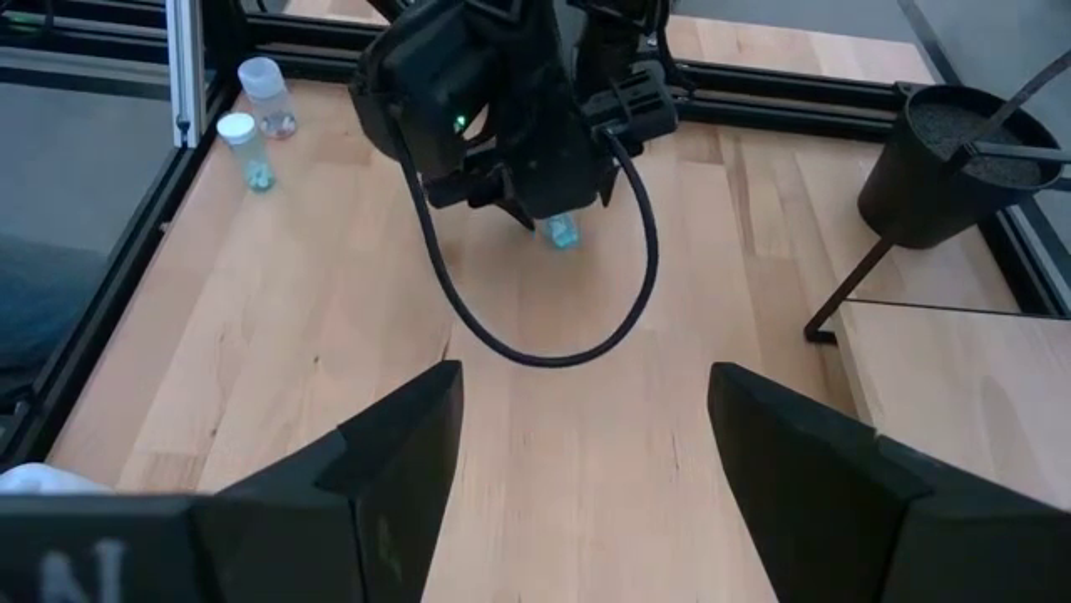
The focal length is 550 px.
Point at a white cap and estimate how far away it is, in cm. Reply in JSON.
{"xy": [258, 72], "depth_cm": 46.1}
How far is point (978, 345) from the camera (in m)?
0.381
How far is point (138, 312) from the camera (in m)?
0.394
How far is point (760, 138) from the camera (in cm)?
55.2
